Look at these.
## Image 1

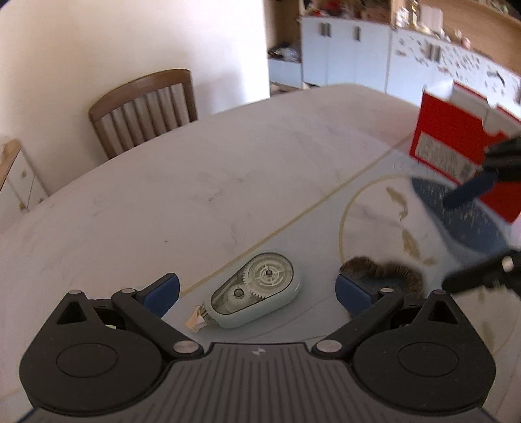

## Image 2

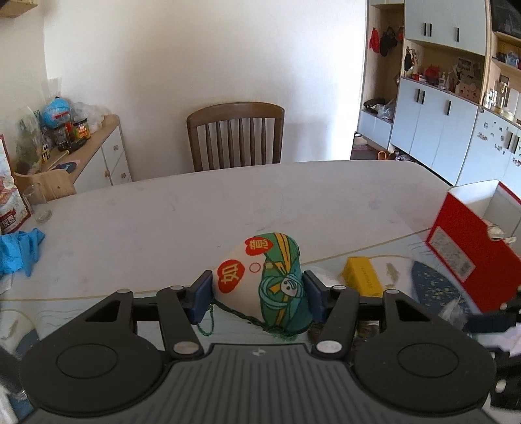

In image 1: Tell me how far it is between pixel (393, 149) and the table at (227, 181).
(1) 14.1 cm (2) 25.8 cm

2

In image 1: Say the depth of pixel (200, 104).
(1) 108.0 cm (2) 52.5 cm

1

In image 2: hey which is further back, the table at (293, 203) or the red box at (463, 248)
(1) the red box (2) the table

2

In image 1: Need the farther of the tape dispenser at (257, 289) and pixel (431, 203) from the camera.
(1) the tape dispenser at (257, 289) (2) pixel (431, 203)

2

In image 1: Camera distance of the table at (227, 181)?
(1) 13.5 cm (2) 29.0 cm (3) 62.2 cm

2

